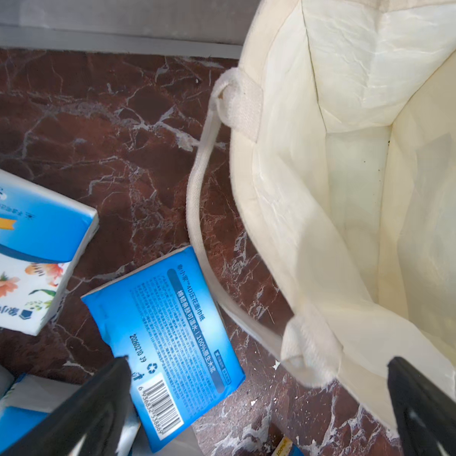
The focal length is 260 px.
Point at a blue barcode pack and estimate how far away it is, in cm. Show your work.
Position in the image: (154, 314)
Edges: (135, 270), (202, 414)
Span in the image = √((202 - 135)² + (414 - 270)²) = 159 px
True span ≈ 12.8 cm
Depth = focal length × true span / span in the image = 260 × 12.8 / 159 = 20.9 cm
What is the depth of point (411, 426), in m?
0.081
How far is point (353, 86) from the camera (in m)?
0.256
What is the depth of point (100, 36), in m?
0.285
